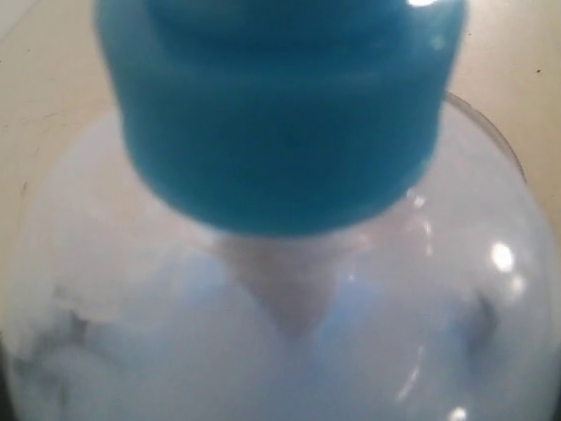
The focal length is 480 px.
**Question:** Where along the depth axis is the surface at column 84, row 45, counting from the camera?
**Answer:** 16.1 in.

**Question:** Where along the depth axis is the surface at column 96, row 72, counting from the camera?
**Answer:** 15.2 in.

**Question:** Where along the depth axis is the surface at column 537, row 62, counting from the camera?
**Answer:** 13.8 in.

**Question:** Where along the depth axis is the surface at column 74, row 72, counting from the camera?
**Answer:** 15.3 in.

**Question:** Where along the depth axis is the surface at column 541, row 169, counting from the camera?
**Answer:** 11.6 in.

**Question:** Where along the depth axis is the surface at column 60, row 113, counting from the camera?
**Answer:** 14.2 in.

